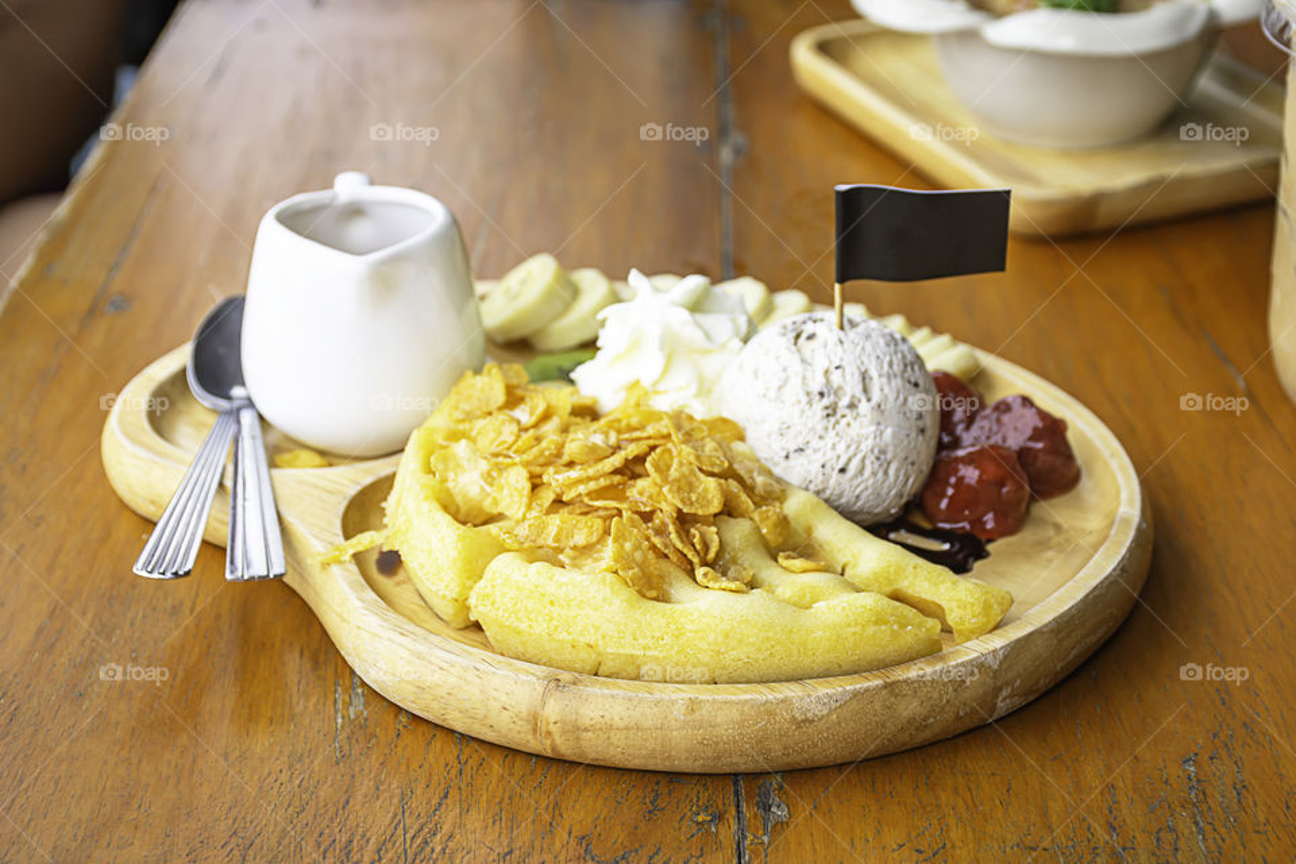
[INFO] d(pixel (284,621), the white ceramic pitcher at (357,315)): 9.3 cm
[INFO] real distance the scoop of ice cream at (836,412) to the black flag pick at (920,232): 5.8 cm
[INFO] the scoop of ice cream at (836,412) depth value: 49.9 cm
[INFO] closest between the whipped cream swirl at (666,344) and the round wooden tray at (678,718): The round wooden tray
